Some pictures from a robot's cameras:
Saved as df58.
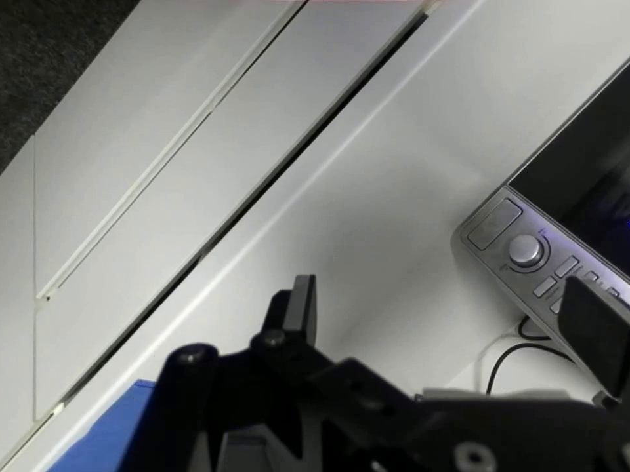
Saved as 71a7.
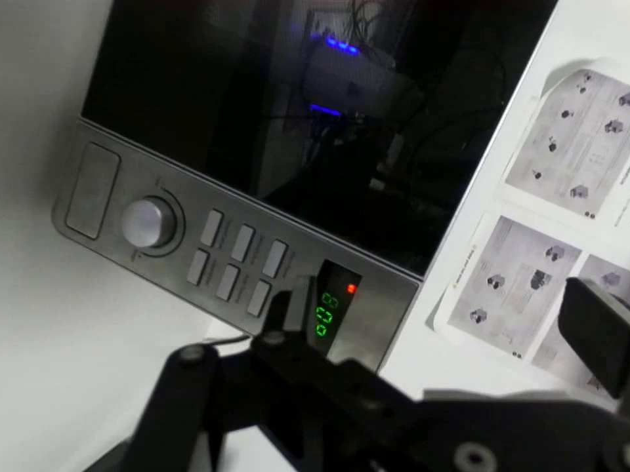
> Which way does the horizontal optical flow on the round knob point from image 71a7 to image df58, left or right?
Right.
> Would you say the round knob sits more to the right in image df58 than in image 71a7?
Yes.
